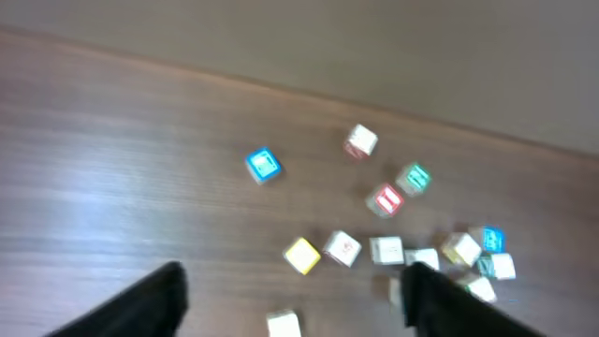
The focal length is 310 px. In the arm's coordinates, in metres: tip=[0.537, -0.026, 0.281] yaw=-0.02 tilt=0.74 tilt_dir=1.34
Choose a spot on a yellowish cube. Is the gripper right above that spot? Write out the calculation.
Yellowish cube: pixel (302, 256)
Going straight down, the gripper lands at: (253, 257)
Error right in the picture ≈ 0.056 m
Error up in the picture ≈ 0.001 m
Picture right, in the arm's axes = (cos(yaw), sin(yaw)) = (cos(-0.02), sin(-0.02)) = (1.000, -0.020)
Picture up, in the arm's axes = (-sin(yaw), cos(yaw)) = (0.020, 1.000)
Move = error right × picture right + error up × picture up = 0.056 × (1.000, -0.020) + 0.001 × (0.020, 1.000) = (0.056, 0.000) m
Goal = tip + move = (0.537, -0.026) + (0.056, 0.000) = (0.593, -0.026) m
Distance to move = √(0.056² + 0.000²) = 0.056 m
Lined up (within 0.02 m)? 0.056 ≥ 0.02, so no
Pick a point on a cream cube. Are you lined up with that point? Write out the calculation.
Cream cube: pixel (460, 248)
Going straight down, the gripper lands at: (253, 257)
Error right in the picture ≈ 0.268 m
Error up in the picture ≈ 0.012 m
Picture right, in the arm's axes = (cos(yaw), sin(yaw)) = (cos(-0.02), sin(-0.02)) = (1.000, -0.020)
Picture up, in the arm's axes = (-sin(yaw), cos(yaw)) = (0.020, 1.000)
Move = error right × picture right + error up × picture up = 0.268 × (1.000, -0.020) + 0.012 × (0.020, 1.000) = (0.268, 0.007) m
Goal = tip + move = (0.537, -0.026) + (0.268, 0.007) = (0.805, -0.019) m
Distance to move = √(0.268² + 0.007²) = 0.268 m
Lined up (within 0.02 m)? 0.268 ≥ 0.02, so no
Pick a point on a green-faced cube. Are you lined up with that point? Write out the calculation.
Green-faced cube: pixel (413, 181)
Going straight down, the gripper lands at: (253, 257)
Error right in the picture ≈ 0.206 m
Error up in the picture ≈ 0.100 m
Picture right, in the arm's axes = (cos(yaw), sin(yaw)) = (cos(-0.02), sin(-0.02)) = (1.000, -0.020)
Picture up, in the arm's axes = (-sin(yaw), cos(yaw)) = (0.020, 1.000)
Move = error right × picture right + error up × picture up = 0.206 × (1.000, -0.020) + 0.100 × (0.020, 1.000) = (0.208, 0.096) m
Goal = tip + move = (0.537, -0.026) + (0.208, 0.096) = (0.745, 0.070) m
Distance to move = √(0.208² + 0.096²) = 0.229 m
Lined up (within 0.02 m)? 0.229 ≥ 0.02, so no
